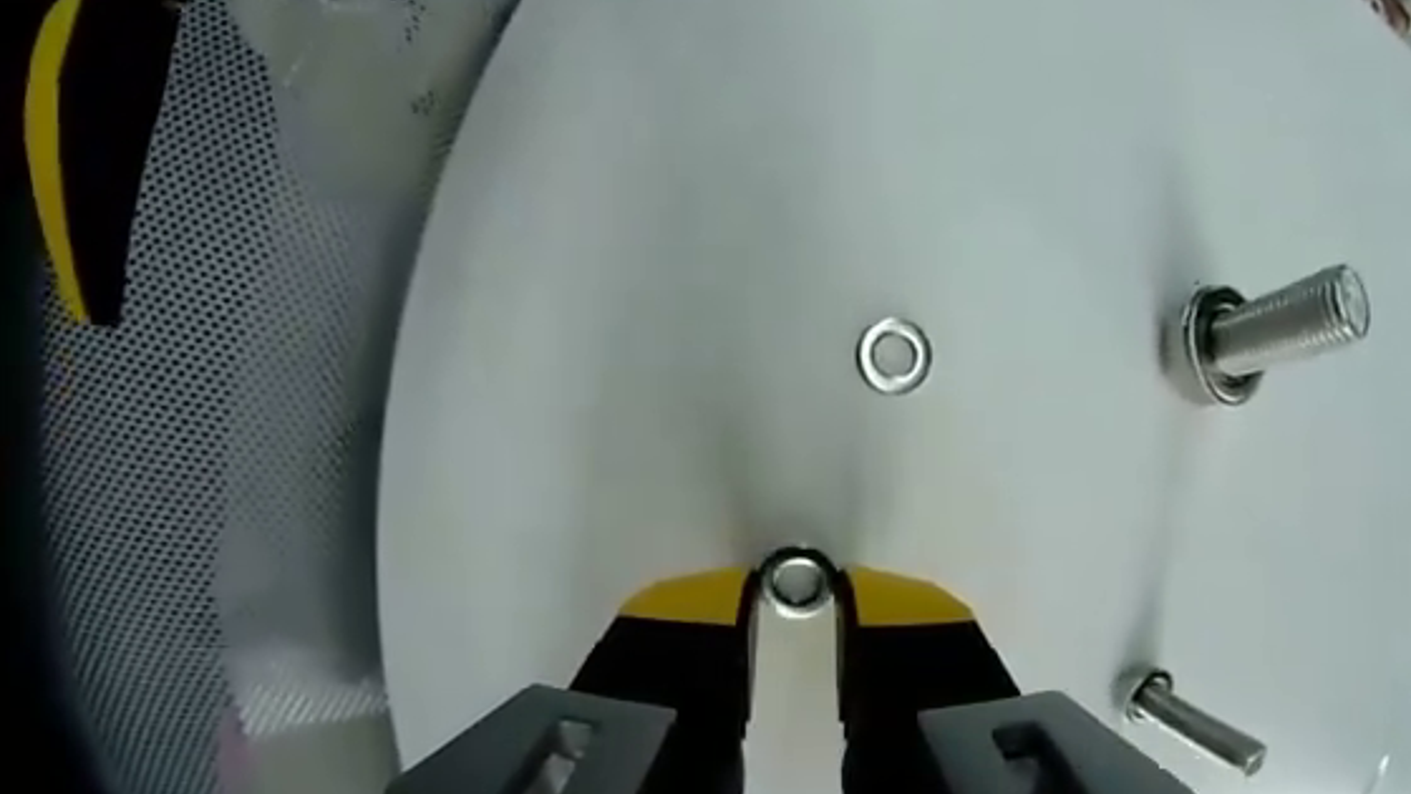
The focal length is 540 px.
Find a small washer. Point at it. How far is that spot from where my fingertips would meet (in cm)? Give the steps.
Where the fingertips would meet: pixel (790, 581), depth ~ 12.5 cm
Small washer: pixel (888, 381), depth ~ 13.1 cm
Ahead = object depth - fingertip depth = 13.1 - 12.5 = 0.6 cm
Right of the fingertips ~ 2.4 cm
Down from the fingertips ~ -5.1 cm
Total distance = sqrt(ahead**2 + right**2 + down**2) = sqrt(0.6**2 + 2.4**2 + (-5.1)**2) = 5.7 cm
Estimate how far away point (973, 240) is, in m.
0.138
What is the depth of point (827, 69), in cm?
15.1
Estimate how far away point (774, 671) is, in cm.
11.6
